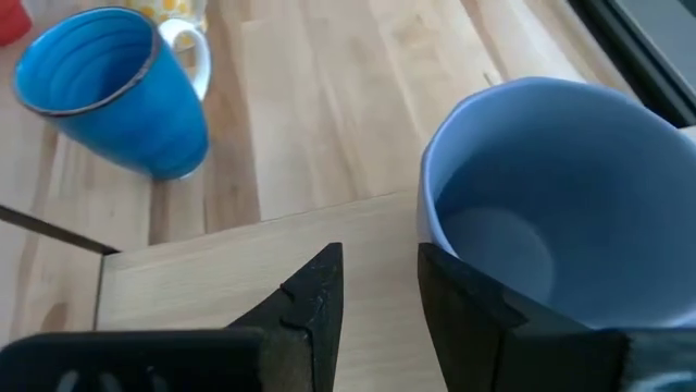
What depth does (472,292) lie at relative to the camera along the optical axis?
0.238ft

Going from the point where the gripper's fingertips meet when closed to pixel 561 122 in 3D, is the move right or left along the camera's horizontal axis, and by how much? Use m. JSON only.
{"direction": "right", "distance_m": 0.067}

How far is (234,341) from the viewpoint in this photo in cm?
3.5

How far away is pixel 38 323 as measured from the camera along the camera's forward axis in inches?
9.66

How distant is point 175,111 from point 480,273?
0.741ft

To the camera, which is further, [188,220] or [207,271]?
[188,220]

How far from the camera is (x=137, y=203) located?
28.1cm

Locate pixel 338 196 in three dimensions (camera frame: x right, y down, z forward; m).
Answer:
(-0.012, -0.001, 0.270)

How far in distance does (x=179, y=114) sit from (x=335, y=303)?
215 mm

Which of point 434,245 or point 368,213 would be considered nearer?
point 434,245

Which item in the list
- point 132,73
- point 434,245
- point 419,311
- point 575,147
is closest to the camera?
point 434,245

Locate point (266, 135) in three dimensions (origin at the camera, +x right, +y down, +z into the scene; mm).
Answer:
(-74, -53, 299)

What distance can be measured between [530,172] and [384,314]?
0.332 feet

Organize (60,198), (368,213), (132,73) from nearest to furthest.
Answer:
(368,213), (132,73), (60,198)

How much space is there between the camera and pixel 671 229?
0.117 m

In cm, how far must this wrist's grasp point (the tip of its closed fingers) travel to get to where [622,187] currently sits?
9.5

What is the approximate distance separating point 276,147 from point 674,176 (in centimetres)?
24.9

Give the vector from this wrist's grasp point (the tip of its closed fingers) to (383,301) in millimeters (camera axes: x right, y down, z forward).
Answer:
(5, 37, 82)

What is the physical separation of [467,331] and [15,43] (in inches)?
20.78

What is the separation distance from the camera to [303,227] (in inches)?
8.42

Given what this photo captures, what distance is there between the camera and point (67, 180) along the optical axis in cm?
29.6

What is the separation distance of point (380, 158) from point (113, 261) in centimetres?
19.4

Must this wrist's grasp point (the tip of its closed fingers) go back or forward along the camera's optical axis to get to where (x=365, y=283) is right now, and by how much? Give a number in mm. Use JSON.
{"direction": "forward", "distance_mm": 87}

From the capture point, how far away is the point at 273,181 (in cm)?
28.0

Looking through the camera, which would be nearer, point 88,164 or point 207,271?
point 207,271

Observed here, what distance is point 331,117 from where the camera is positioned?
302 mm

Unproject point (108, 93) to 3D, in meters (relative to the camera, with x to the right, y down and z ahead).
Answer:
(-0.186, -0.079, 0.264)
